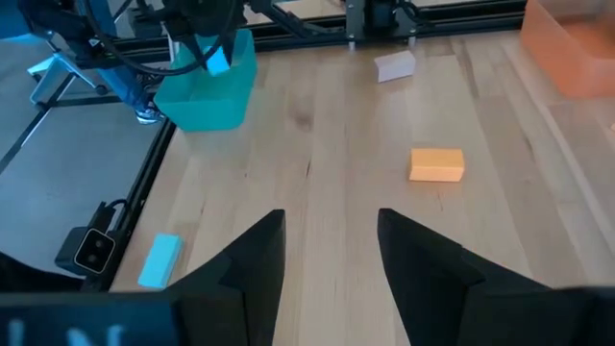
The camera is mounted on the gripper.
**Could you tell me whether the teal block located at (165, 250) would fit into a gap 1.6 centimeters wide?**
no

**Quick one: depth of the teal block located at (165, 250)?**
The distance between the lens and the teal block located at (165, 250) is 37.8 centimeters.

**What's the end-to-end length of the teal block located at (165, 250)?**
From one end to the other, the teal block located at (165, 250) is roughly 6.3 centimeters.

